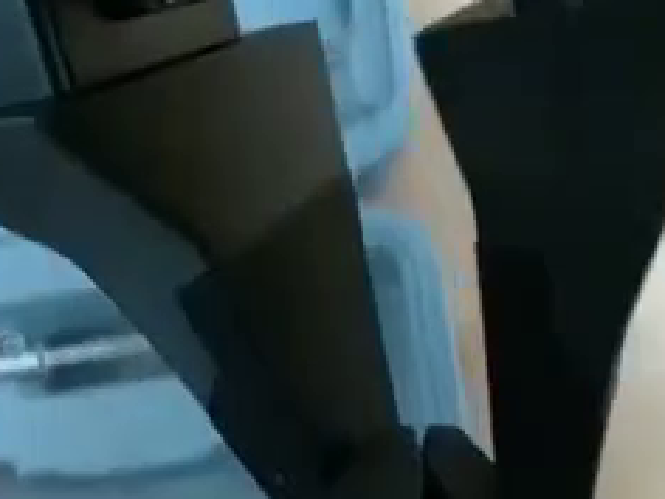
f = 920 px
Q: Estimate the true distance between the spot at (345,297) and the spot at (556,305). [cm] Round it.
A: 3 cm
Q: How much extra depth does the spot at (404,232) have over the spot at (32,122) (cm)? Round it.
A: 11 cm
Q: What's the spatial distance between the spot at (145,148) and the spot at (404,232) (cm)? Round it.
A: 10 cm
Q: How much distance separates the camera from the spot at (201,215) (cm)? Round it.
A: 8 cm
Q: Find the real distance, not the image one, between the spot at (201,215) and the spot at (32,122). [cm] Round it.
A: 2 cm
